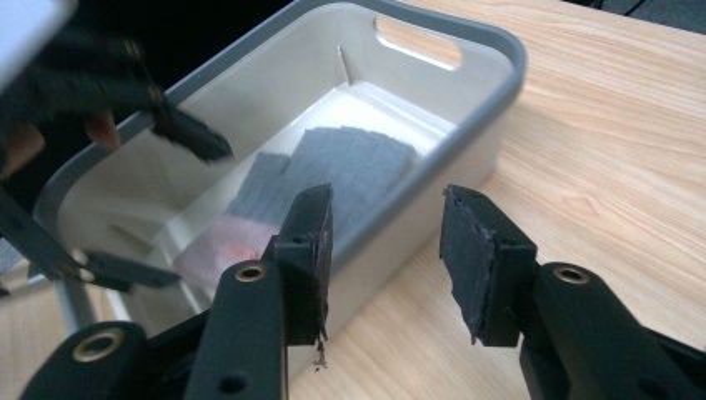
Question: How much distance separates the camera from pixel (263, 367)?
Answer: About 5.0cm.

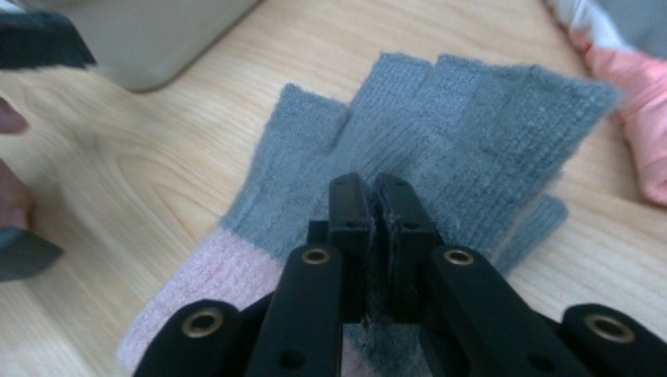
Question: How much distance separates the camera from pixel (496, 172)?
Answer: About 9.6cm.

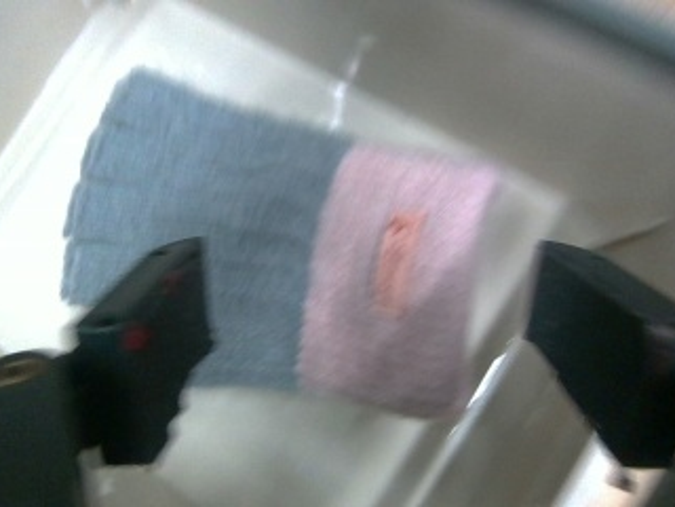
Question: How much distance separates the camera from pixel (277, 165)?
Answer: About 16.4cm.

